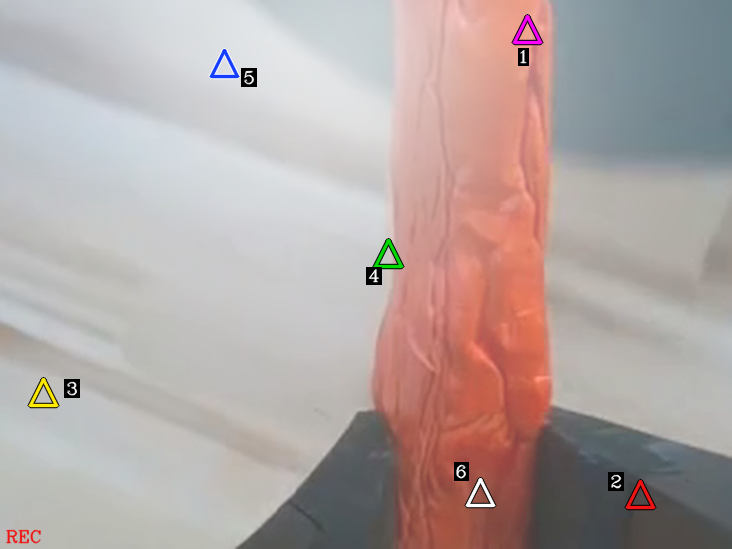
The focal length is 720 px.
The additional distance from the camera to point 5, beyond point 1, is 13.9 cm.
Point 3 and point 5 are 13.8 cm apart.
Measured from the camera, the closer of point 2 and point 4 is point 2.
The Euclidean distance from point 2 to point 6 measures 2.6 cm.
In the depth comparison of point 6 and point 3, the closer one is point 6.
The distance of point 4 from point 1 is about 13.9 cm.
